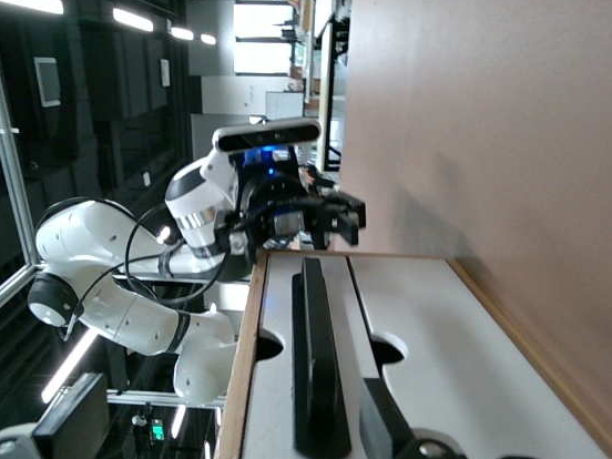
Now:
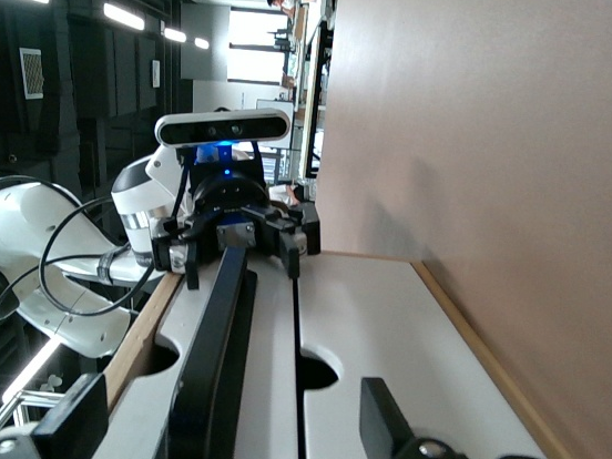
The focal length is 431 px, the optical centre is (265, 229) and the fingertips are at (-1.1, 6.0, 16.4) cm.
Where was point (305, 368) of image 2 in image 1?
[376, 349]
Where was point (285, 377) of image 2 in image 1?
[365, 354]
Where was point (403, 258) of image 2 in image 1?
[437, 256]
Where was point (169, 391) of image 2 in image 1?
[286, 370]
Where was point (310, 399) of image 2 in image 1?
[388, 372]
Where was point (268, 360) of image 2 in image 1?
[350, 341]
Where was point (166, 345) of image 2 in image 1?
[269, 337]
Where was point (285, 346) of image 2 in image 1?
[359, 331]
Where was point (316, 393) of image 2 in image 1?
[391, 367]
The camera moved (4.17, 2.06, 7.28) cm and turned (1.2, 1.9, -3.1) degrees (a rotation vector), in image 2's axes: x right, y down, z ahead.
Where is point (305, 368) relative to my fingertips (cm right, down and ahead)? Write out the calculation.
In image 1: (376, 349)
Lens distortion: small
With the camera's turn undone = (376, 349) rotated by (-1.2, -1.9, 3.1) degrees = (355, 363)
Disparity in x = 355 - 305 = 50 px
Pixels from centre = 355 - 265 = 90 px
Depth = (focal length * move right - pixels from centre * move ahead) / disparity = (431 * 4.17 - 90 * 7.28) / 50 = (1797.27 - 655.2) / 50 = 1142.07 / 50 = 22.8 cm
Right of the camera = (x - centre x) * depth / focal length = (305 - 265) * 22.8 / 431 = 2.1 cm
Down from the camera = (y - centre y) * depth / focal length = (368 - 229) * 22.8 / 431 = 7.4 cm
Offset = (right, down, depth) - fingertips = (2.1, 7.4, 22.8) - (-1.1, 6.0, 16.4) = (3.2, 1.4, 6.4) cm
Between the fingers? no
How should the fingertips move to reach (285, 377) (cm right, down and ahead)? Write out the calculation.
In image 1: (365, 354)
Lens distortion: small
With the camera's turn undone = (365, 354) rotated by (-1.2, -1.9, 3.1) degrees = (344, 368)
Disparity in x = 344 - 285 = 59 px
Pixels from centre = 344 - 265 = 79 px
Depth = (focal length * move right - pixels from centre * move ahead) / disparity = (431 * 4.17 - 79 * 7.28) / 59 = (1797.27 - 575.12) / 59 = 1222.15 / 59 = 20.7 cm
Right of the camera = (x - centre x) * depth / focal length = (285 - 265) * 20.7 / 431 = 1.0 cm
Down from the camera = (y - centre y) * depth / focal length = (377 - 229) * 20.7 / 431 = 7.1 cm
Offset = (right, down, depth) - fingertips = (1.0, 7.1, 20.7) - (-1.1, 6.0, 16.4) = (2.1, 1.1, 4.3) cm
Between the fingers? no
